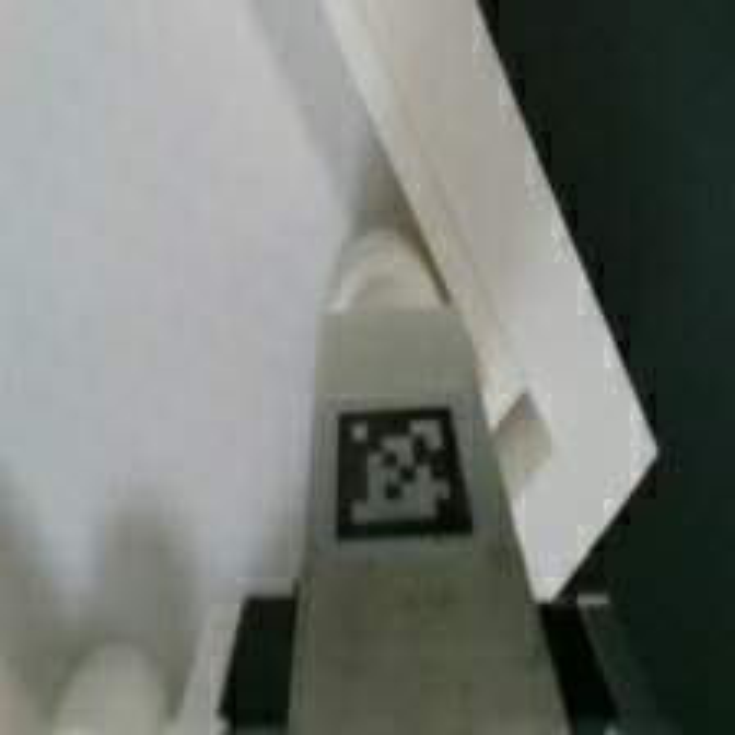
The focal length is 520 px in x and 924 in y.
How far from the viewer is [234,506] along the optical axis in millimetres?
162

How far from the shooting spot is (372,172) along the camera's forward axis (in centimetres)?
14.7

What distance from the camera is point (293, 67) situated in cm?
14.2

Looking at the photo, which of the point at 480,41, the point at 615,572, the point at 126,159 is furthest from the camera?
the point at 615,572

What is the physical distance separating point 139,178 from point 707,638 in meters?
0.20

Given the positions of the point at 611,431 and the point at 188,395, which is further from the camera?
the point at 188,395

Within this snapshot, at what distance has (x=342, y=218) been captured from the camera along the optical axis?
0.15m

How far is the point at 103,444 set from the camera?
0.16 meters

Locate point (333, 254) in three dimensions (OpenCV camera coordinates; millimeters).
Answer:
(-12, -18, 150)

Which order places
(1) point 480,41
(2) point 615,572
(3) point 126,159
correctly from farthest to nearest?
(2) point 615,572, (3) point 126,159, (1) point 480,41

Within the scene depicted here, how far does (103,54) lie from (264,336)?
0.197ft

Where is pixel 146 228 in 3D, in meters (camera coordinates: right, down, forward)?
(-0.065, -0.021, 0.148)

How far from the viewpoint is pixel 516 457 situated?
0.441ft

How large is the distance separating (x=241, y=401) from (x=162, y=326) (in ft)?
0.08

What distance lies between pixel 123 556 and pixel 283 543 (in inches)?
1.98

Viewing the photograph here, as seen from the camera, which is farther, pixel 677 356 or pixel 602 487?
pixel 677 356

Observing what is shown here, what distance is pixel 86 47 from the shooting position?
14.0 centimetres

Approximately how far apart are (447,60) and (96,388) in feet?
0.37

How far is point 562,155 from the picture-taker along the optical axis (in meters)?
0.15

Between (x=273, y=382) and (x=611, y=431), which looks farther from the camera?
(x=273, y=382)

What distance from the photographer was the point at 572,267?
0.13 meters

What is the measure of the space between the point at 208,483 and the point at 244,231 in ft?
0.15

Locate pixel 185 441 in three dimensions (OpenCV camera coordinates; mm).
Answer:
(-57, 14, 158)
